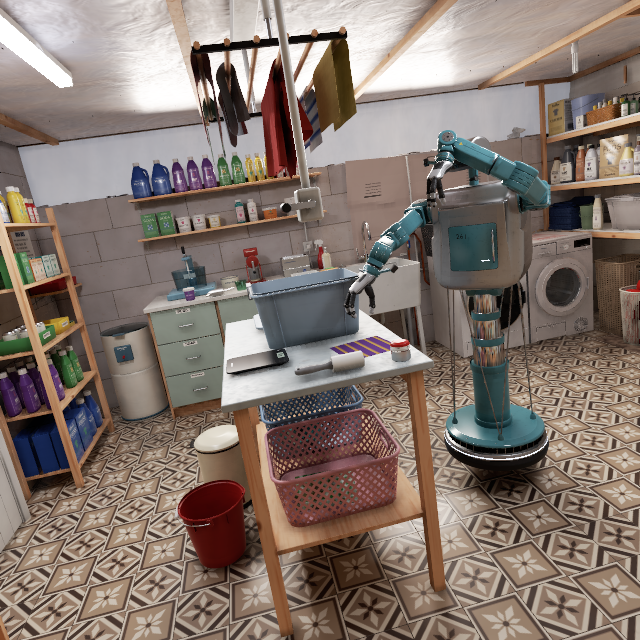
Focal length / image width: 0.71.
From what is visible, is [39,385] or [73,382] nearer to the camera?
[39,385]

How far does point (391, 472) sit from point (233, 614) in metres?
0.792

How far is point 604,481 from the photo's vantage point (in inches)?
82.47

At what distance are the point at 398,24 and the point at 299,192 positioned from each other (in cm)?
166.9

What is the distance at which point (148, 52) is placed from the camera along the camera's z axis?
212.8 centimetres

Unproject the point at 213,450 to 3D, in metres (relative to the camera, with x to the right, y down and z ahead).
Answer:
(-0.506, 0.620, 2.195)

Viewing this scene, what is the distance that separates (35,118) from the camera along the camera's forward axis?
2910mm

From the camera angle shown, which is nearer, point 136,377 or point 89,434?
point 89,434

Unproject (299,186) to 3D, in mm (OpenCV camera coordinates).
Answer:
(-172, -1122, 3885)

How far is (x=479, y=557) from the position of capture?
178.0 cm

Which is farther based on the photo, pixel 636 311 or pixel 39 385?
pixel 636 311

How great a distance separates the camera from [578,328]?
3.959 m

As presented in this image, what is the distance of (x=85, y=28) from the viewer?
5.909 ft

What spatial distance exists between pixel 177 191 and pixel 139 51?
1544 mm

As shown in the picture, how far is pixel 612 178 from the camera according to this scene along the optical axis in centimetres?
353.6

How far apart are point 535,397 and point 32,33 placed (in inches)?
125.85

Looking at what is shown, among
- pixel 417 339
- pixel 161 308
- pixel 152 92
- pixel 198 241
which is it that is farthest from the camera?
pixel 417 339

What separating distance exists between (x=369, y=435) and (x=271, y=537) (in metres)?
0.812

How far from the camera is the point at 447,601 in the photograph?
5.293 feet

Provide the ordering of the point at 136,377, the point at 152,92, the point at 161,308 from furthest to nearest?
the point at 136,377 → the point at 161,308 → the point at 152,92

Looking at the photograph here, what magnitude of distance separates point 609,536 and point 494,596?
21.87 inches

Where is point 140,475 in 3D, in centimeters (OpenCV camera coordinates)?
(-108.2, 93.8, 278.6)

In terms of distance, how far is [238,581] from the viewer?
72.84 inches
